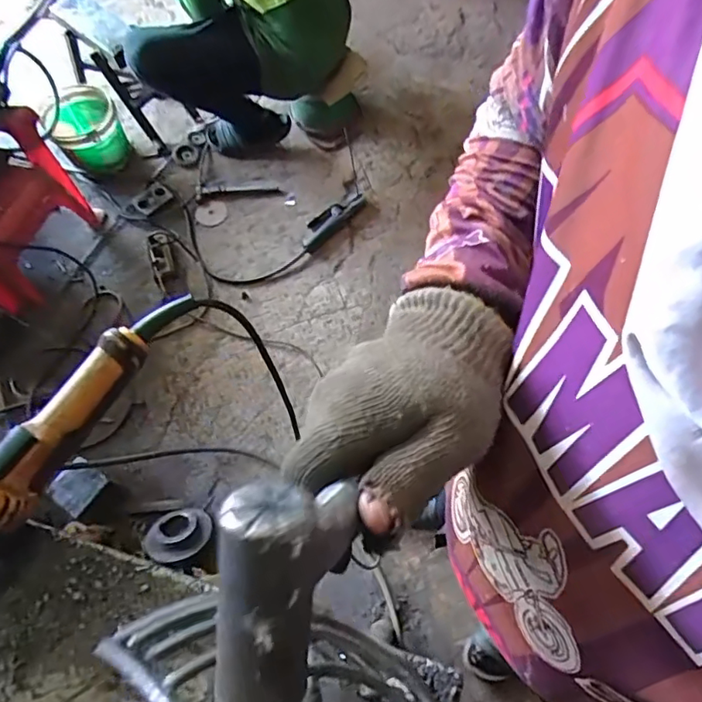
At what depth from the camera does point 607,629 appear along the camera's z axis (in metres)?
0.25

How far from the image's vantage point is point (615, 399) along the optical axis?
225 mm

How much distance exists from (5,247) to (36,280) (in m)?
0.12

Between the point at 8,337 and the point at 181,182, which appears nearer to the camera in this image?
the point at 8,337

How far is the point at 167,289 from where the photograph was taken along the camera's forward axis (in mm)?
1519

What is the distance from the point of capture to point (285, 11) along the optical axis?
1.27 meters

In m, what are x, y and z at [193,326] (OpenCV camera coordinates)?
(-0.403, -0.064, 1.457)

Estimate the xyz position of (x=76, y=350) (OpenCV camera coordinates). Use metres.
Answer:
(-0.712, -0.002, 1.487)

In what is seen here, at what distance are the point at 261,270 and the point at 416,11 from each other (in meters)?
1.12

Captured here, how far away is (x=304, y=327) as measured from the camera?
1.45m

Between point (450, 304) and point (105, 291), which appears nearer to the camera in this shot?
point (450, 304)

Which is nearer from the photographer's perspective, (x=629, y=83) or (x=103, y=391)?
(x=629, y=83)

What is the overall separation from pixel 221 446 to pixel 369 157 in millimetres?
926

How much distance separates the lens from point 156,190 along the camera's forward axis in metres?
1.60

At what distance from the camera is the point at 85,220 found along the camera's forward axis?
157.5 centimetres

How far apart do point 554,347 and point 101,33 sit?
1593 millimetres

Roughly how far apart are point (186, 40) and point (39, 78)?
410 mm

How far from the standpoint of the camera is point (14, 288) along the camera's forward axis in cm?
143.9

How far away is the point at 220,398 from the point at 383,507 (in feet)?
3.99

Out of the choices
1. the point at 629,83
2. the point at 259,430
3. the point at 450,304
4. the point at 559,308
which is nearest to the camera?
the point at 629,83

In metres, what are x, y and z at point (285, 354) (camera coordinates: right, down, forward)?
(-0.163, 0.010, 1.419)

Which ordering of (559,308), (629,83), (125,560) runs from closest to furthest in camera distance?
(629,83) → (559,308) → (125,560)

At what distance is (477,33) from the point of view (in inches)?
69.65
